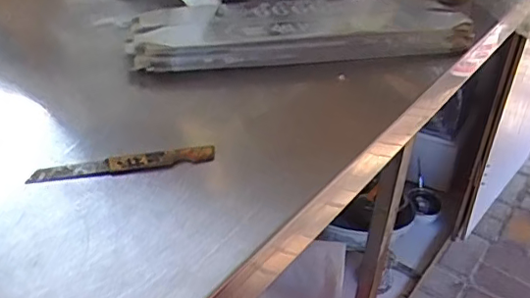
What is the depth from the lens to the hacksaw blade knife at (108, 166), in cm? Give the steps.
Opposite edges: (31, 176), (214, 152)
True size parallel to the image plane ≈ 10.5 cm
Apparent size = √((214 - 31)² + (176 - 152)²) = 185 px
Focal length ≈ 550 px
Distance = focal length · true size / apparent size = 550 · 10.5 / 185 = 31.2 cm
